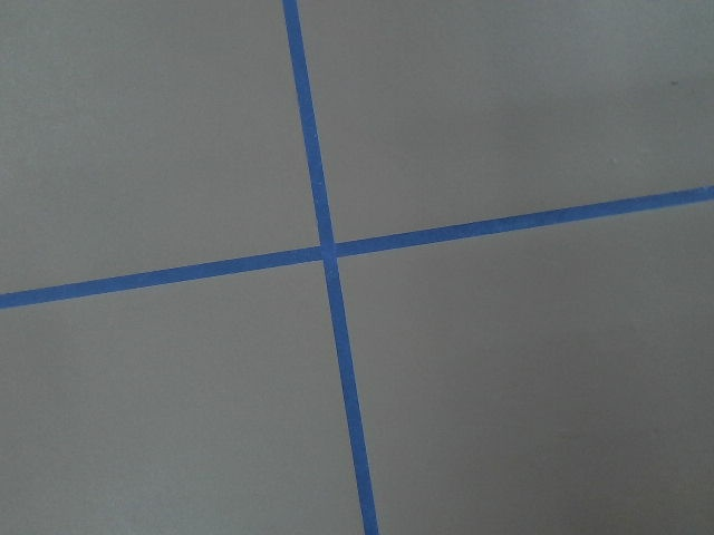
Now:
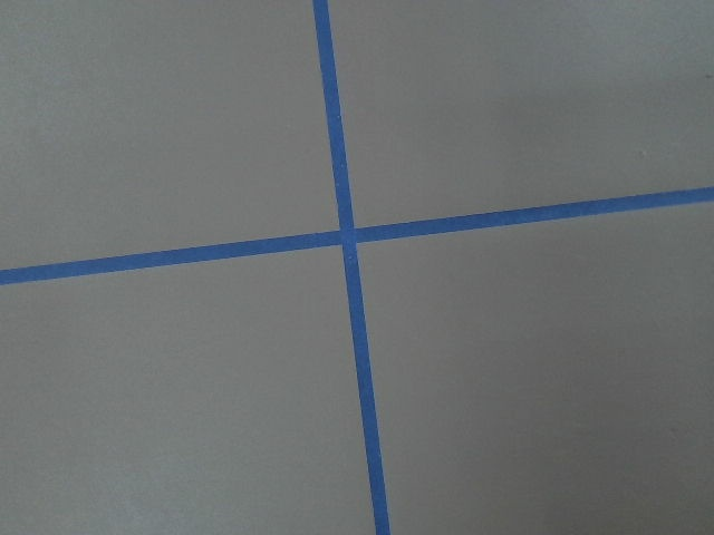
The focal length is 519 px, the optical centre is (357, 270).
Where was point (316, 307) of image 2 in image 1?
[299, 321]
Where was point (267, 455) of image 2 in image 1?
[256, 468]
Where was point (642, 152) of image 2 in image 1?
[612, 159]
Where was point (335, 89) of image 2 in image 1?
[311, 109]
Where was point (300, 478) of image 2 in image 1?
[290, 490]
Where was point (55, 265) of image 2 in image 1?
[45, 289]
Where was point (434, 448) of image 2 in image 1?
[420, 456]
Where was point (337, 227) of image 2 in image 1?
[317, 243]
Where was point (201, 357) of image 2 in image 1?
[189, 374]
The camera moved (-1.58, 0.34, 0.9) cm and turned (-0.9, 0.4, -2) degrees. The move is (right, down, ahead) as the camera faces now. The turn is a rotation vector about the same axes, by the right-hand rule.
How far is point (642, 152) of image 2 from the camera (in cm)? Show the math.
Match in image 1: (612, 159)
Lens distortion: small
With the camera's turn undone = (612, 159) rotated by (0.9, -0.4, 2) degrees = (612, 160)
Parallax in x = 612 - 642 = -30 px
Pixels from centre = 612 - 357 = 255 px
Depth = (focal length · move right - pixels from centre · move ahead) / parallax = (519 · (-1.58) - 255 · 0.9) / (-30) = (-820.02 - 229.5) / (-30) = -1049.52 / (-30) = 35.0 cm
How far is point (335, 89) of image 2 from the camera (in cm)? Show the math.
Match in image 1: (311, 109)
Lens distortion: small
With the camera's turn undone = (311, 109) rotated by (0.9, -0.4, 2) degrees = (313, 98)
Parallax in x = 313 - 335 = -22 px
Pixels from centre = 313 - 357 = -44 px
Depth = (focal length · move right - pixels from centre · move ahead) / parallax = (519 · (-1.58) - (-44) · 0.9) / (-22) = (-820.02 - (-39.6)) / (-22) = -780.42 / (-22) = 35.5 cm
